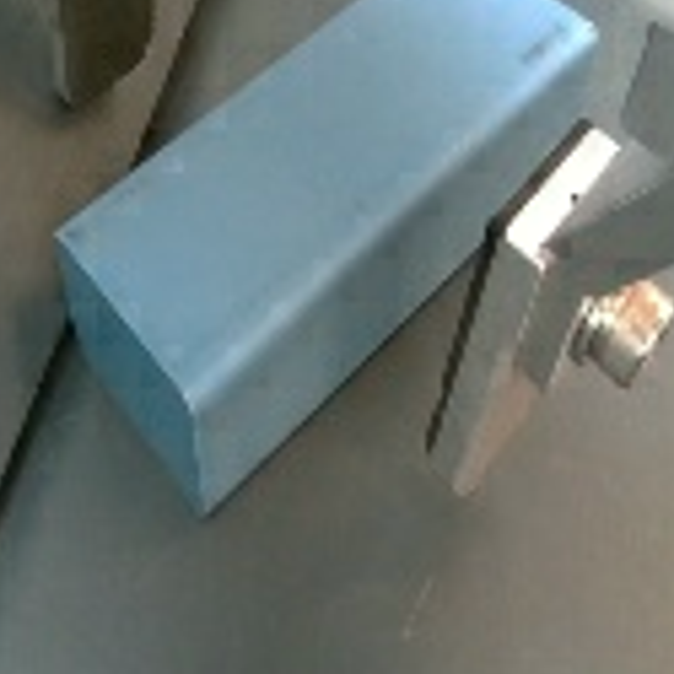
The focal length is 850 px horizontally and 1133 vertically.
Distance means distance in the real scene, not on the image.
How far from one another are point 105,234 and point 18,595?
0.048m

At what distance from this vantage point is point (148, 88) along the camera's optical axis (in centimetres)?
18.7

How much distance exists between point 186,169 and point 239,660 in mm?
65

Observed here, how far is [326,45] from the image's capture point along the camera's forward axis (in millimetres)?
169

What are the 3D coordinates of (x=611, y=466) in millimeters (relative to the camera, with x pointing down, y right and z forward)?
(17, 47, 152)

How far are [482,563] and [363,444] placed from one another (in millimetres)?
26

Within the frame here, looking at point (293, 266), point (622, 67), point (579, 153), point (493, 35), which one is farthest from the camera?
point (622, 67)

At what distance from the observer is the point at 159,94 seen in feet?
0.620

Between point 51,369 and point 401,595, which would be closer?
point 401,595

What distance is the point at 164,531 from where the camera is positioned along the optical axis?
14.2 centimetres

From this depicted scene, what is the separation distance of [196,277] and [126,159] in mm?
50

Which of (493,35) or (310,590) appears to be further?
(493,35)

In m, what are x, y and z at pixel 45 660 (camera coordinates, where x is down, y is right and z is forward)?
(0.039, -0.047, 0.129)

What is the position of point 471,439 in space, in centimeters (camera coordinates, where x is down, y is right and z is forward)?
(1.2, 2.0, 13.3)

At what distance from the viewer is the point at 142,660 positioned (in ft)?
0.427

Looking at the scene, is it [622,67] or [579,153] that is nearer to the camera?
[579,153]

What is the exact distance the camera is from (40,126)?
0.526ft

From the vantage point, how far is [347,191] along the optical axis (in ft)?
0.485

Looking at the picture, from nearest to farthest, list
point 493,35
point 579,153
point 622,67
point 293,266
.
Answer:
point 579,153, point 293,266, point 493,35, point 622,67

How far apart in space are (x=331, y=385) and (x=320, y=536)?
0.073 feet

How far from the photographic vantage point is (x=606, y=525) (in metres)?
0.146

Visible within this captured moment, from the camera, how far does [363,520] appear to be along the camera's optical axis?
0.476 feet

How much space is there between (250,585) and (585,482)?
5.9 cm
